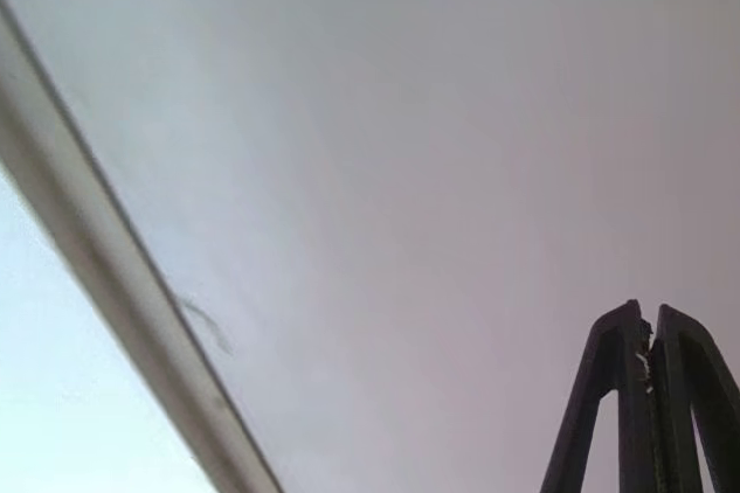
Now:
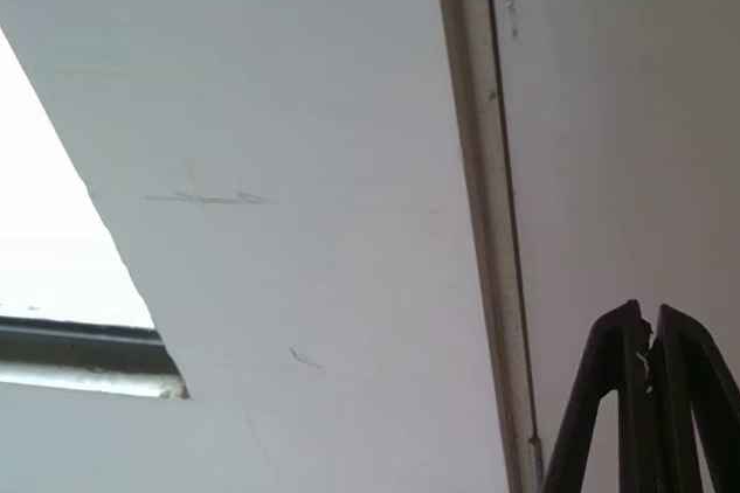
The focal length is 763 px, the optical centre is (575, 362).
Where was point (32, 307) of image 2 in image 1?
out of view
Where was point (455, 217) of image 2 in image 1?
out of view
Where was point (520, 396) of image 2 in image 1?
out of view
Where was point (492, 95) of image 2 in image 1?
[220, 409]
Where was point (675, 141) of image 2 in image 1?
[431, 390]
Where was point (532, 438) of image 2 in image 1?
out of view
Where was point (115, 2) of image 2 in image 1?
out of view
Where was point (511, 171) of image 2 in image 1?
[267, 466]
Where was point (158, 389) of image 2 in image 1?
out of view
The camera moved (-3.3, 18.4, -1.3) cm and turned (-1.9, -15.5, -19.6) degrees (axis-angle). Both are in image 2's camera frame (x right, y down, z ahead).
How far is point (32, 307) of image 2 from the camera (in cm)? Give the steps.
Match in image 1: out of view, so can't triangulate
Depth: about 97.2 cm
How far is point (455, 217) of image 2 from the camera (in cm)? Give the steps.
Match in image 1: out of view, so can't triangulate
Depth: about 71.7 cm
